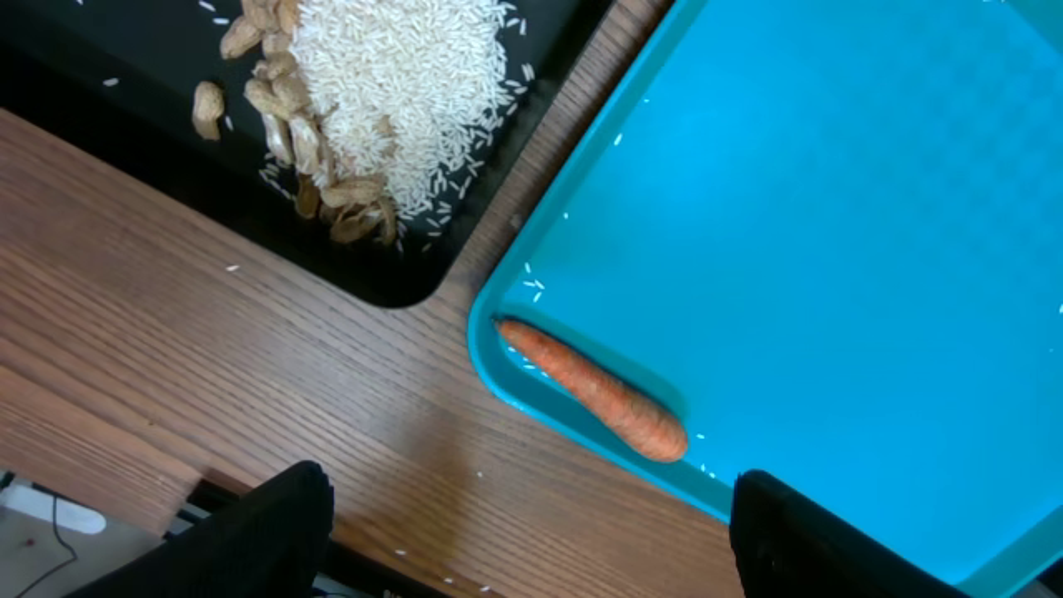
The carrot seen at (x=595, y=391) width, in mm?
22
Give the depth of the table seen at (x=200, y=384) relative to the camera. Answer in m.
0.30
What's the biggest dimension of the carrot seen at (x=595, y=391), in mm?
122
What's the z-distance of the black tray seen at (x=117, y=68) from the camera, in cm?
24
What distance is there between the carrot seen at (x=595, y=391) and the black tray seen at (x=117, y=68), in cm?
27
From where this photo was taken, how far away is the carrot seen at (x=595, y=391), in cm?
28
